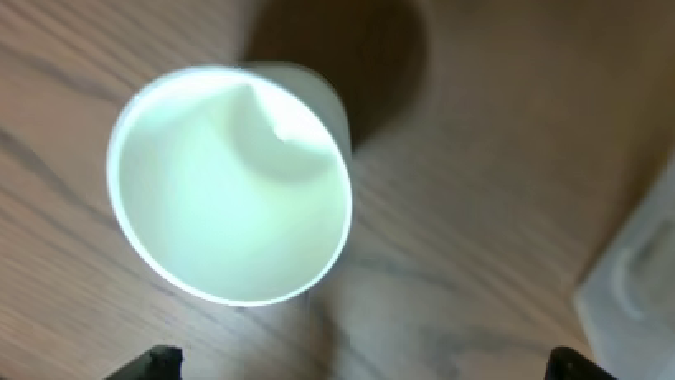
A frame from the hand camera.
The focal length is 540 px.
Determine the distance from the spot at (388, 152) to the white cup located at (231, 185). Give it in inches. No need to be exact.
3 inches
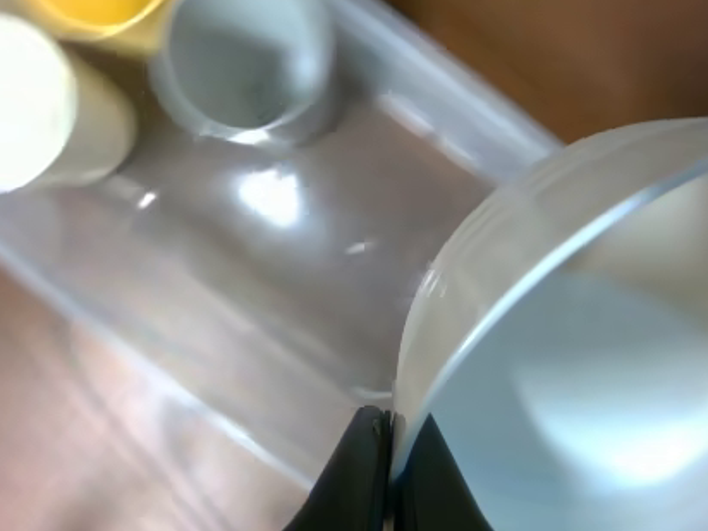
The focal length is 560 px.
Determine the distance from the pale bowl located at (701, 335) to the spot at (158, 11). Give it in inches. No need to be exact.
9 inches
